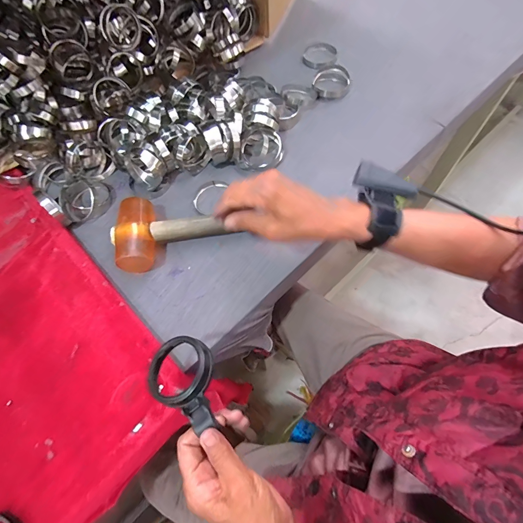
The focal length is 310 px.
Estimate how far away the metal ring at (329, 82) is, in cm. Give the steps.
Edges: (312, 82), (350, 82)
Physical size ≈ 7.6 cm
Apparent size = 350 − 312 = 38 px
Depth = focal length × physical size / apparent size = 310 × 7.6 / 38 = 62.0 cm
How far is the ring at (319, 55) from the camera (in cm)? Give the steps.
Edges: (302, 56), (337, 55)
Physical size ≈ 7.5 cm
Apparent size = √((337 − 302)² + (56 − 55)²) = 35 px
Depth = focal length × physical size / apparent size = 310 × 7.5 / 35 = 66.4 cm
